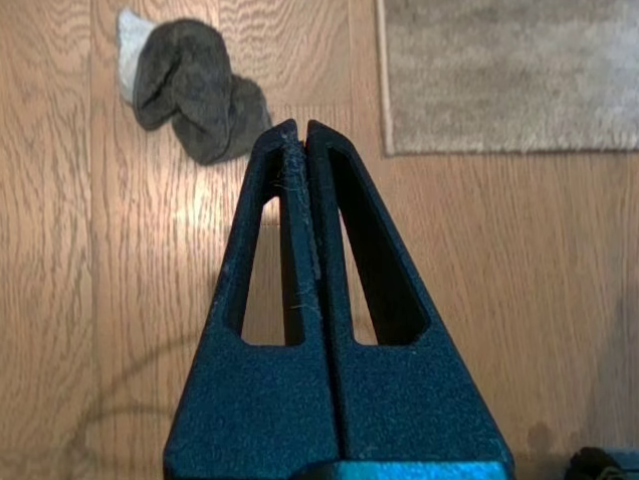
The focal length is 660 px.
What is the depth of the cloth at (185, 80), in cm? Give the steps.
Actual size ≈ 10.6 cm
Edge pixels: (135, 118), (227, 50)
Size in the image = √((227 - 135)² + (118 - 50)²) = 114 px
Depth = focal length · actual size / size in the image = 660 · 10.6 / 114 = 61.4 cm
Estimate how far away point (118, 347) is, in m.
0.624
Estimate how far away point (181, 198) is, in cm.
63.3
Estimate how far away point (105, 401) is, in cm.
62.0
